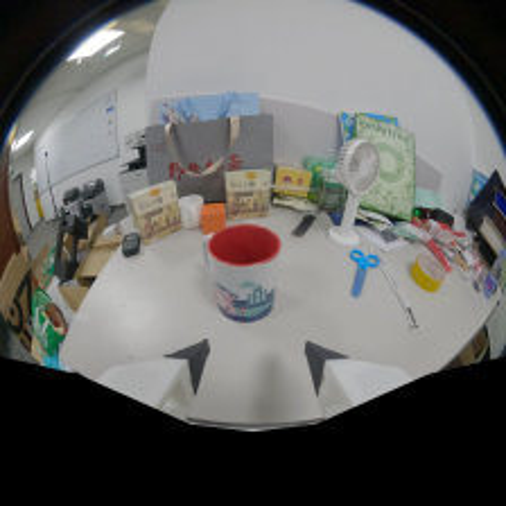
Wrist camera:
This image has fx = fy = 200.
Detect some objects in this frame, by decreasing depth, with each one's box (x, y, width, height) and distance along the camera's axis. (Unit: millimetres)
1. yellow box: [276, 167, 36, 32], 478 mm
2. black remote: [294, 215, 22, 22], 413 mm
3. green book: [355, 113, 61, 108], 413 mm
4. gray paper bag: [147, 115, 126, 88], 388 mm
5. orange box: [201, 203, 25, 32], 379 mm
6. white cup: [178, 194, 25, 34], 379 mm
7. beige cardboard box: [127, 181, 54, 63], 348 mm
8. blue scissors: [350, 248, 30, 50], 315 mm
9. white handheld fan: [328, 138, 52, 108], 280 mm
10. red and white mug: [203, 224, 79, 99], 269 mm

